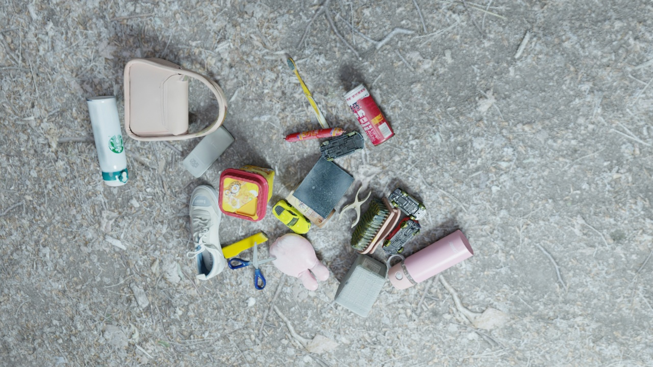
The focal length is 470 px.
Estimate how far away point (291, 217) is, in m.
1.135
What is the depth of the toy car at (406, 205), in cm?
106.7
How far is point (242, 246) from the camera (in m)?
1.210
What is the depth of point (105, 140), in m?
1.139
